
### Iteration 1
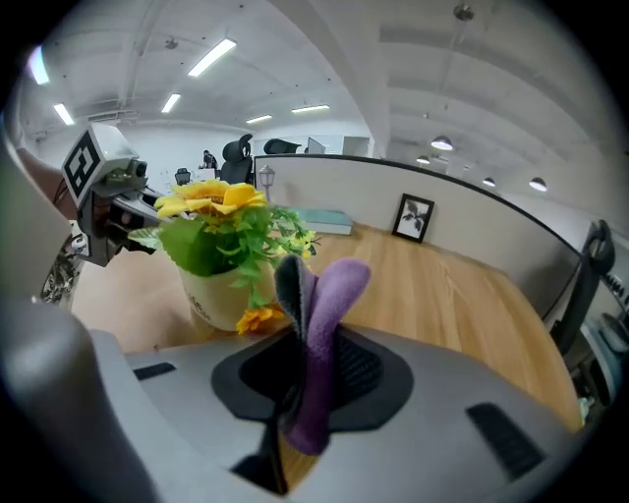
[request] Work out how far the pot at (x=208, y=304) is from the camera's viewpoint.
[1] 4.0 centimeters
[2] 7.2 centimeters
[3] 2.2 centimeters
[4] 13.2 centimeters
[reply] 4
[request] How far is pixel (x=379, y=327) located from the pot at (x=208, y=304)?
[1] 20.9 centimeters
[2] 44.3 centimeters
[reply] 1
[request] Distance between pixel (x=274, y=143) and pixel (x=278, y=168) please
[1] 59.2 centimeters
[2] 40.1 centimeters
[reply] 1
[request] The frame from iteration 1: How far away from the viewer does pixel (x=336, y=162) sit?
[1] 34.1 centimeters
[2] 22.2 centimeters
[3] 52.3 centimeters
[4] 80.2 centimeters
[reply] 3
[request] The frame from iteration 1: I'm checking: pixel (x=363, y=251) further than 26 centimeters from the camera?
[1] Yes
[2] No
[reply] 1

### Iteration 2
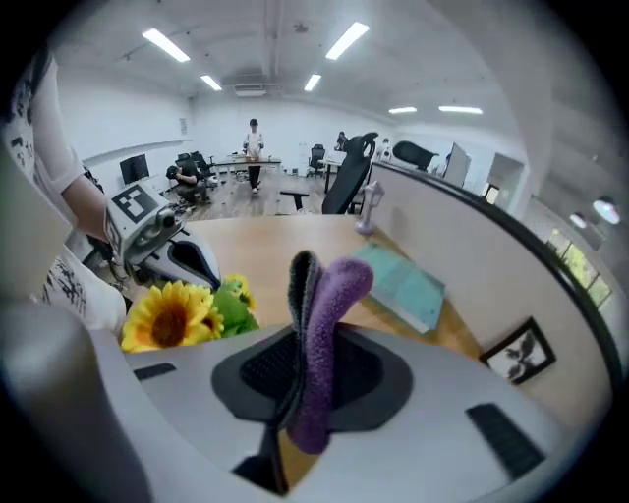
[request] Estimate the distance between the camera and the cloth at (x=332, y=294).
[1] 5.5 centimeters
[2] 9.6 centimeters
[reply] 2
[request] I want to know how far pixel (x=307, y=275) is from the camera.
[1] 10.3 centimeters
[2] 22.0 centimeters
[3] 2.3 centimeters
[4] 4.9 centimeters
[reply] 1

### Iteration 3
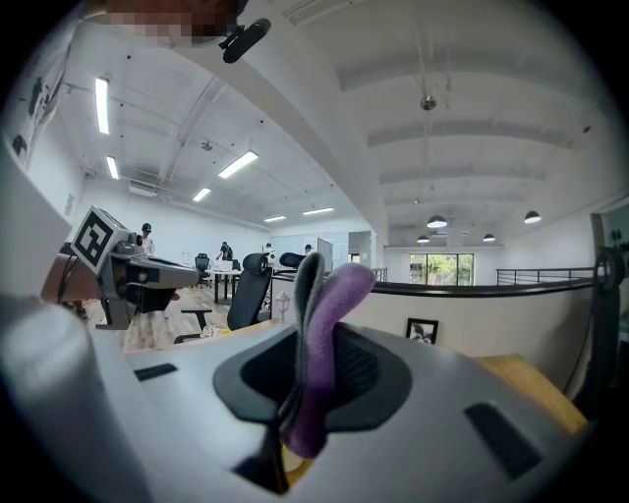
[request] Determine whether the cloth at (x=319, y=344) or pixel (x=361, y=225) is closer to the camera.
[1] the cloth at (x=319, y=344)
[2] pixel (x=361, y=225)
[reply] 1
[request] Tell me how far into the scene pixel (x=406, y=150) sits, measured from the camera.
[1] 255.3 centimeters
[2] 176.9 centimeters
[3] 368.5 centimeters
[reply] 1
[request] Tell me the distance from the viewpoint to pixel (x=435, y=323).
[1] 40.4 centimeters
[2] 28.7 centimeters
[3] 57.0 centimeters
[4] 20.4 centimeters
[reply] 1
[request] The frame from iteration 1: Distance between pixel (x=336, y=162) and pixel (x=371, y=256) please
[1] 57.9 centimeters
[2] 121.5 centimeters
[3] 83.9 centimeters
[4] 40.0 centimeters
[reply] 4
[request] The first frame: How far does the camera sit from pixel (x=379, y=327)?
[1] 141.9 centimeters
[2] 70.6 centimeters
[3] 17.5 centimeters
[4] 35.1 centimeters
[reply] 3
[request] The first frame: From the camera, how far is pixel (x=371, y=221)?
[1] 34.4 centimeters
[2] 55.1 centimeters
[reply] 2
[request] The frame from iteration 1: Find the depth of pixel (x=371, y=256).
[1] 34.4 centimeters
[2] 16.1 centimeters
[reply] 1
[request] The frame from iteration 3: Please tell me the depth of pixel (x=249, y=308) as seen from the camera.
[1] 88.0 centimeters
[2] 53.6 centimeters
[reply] 1
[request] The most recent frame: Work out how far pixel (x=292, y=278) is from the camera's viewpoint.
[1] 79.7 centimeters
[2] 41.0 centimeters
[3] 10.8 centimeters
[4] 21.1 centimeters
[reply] 1
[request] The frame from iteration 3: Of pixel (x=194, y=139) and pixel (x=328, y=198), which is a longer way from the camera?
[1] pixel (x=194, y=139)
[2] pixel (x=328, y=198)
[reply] 2
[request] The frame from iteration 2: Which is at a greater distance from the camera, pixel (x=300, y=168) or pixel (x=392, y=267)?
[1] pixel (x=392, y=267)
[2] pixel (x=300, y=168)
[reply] 2
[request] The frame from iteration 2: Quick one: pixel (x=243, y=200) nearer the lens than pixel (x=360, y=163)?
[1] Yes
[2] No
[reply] 2
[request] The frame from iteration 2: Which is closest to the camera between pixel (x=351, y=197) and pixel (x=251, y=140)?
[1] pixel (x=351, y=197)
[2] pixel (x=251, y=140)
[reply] 1
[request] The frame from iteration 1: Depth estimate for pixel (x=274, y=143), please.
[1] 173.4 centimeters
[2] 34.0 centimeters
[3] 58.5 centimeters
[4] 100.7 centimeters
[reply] 4
